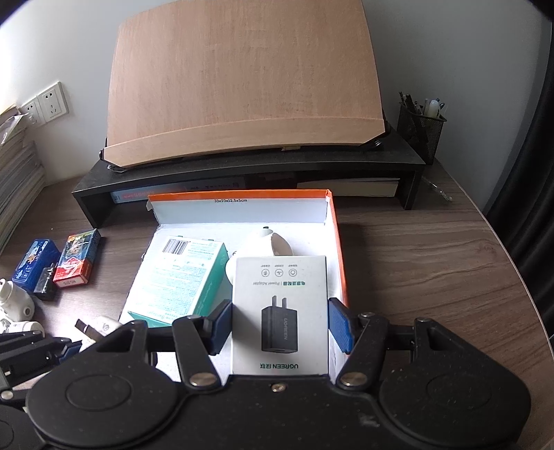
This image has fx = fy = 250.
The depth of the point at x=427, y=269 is 26 cm.
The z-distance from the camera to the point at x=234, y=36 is 26 cm.
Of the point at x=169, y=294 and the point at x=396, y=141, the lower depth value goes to the point at x=169, y=294.
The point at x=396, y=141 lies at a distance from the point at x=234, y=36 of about 27 cm.
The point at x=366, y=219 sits 32 cm from the camera.
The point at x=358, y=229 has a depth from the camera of 31 cm.
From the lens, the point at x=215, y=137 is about 28 cm away.
